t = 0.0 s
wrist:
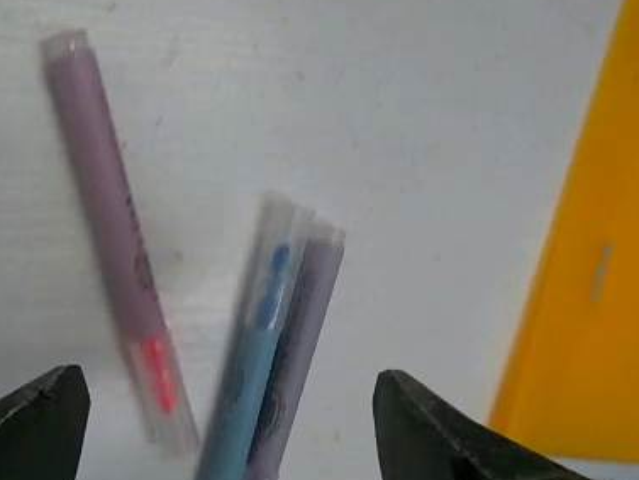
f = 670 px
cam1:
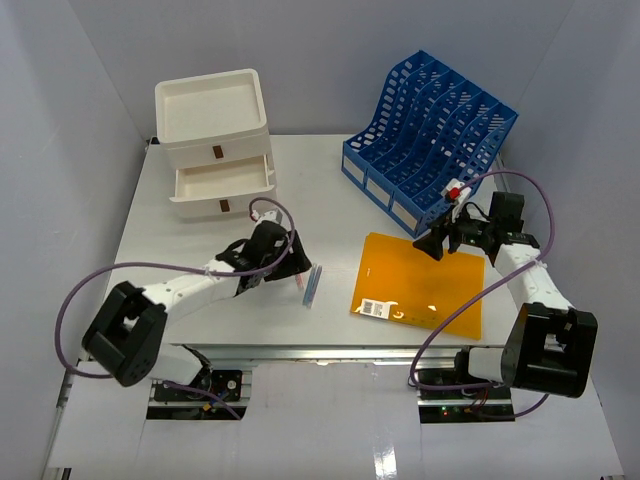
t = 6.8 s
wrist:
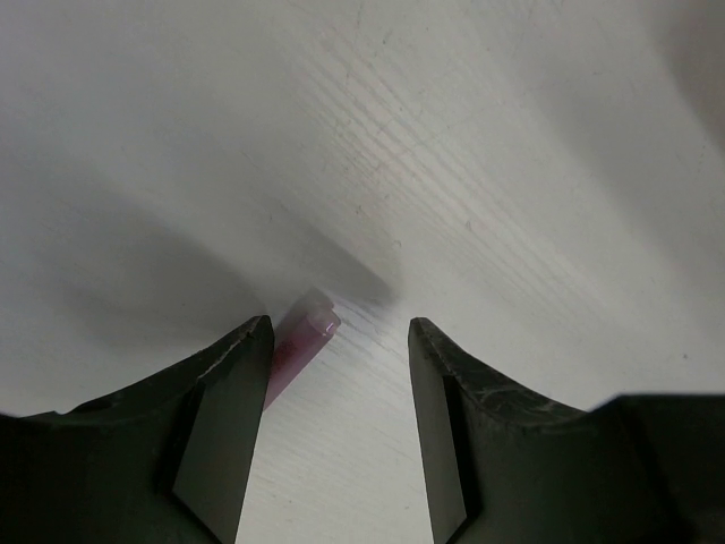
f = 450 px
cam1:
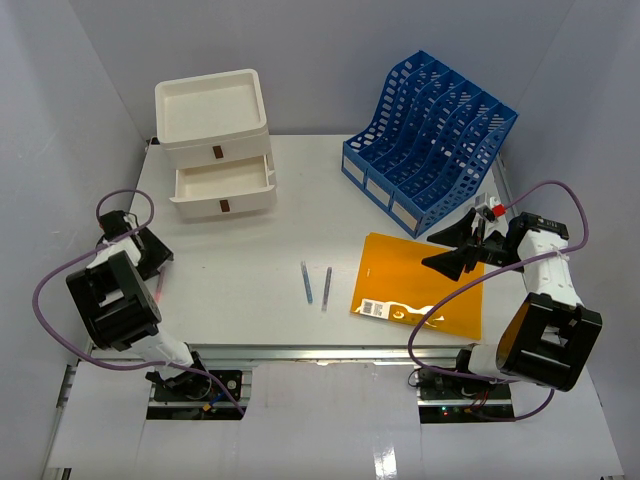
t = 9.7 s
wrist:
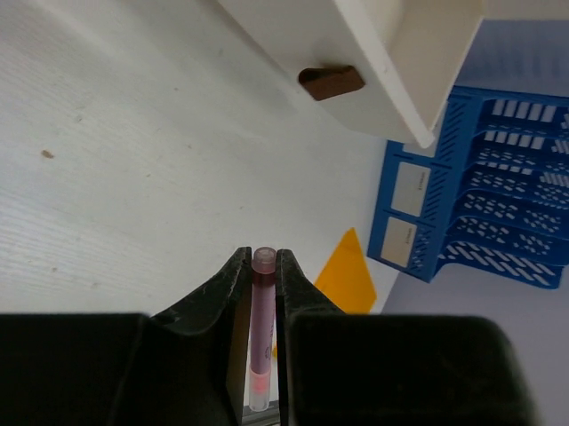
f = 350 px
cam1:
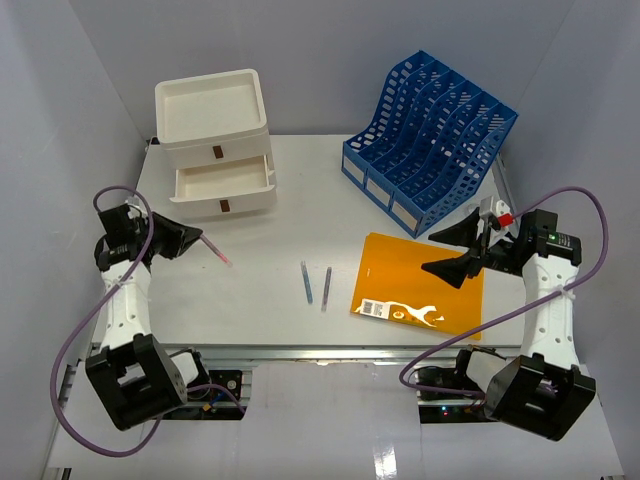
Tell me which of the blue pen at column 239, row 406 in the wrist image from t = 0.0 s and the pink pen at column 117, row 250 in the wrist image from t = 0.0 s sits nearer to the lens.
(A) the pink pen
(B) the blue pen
A
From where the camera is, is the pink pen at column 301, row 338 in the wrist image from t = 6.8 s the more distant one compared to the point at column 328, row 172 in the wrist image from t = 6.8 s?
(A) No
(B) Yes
B
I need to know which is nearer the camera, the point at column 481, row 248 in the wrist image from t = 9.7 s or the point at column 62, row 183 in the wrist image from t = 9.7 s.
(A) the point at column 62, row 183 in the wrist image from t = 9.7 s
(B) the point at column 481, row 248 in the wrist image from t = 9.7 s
A
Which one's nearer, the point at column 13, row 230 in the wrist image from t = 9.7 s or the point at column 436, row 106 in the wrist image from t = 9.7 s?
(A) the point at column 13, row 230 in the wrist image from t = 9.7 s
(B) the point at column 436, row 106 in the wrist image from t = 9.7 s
A
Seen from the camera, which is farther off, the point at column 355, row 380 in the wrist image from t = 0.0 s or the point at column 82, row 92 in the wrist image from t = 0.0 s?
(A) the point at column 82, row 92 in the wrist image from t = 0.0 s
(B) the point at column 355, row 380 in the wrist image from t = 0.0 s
B
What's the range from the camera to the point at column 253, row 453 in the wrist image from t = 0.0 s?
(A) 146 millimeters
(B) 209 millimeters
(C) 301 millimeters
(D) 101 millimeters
B
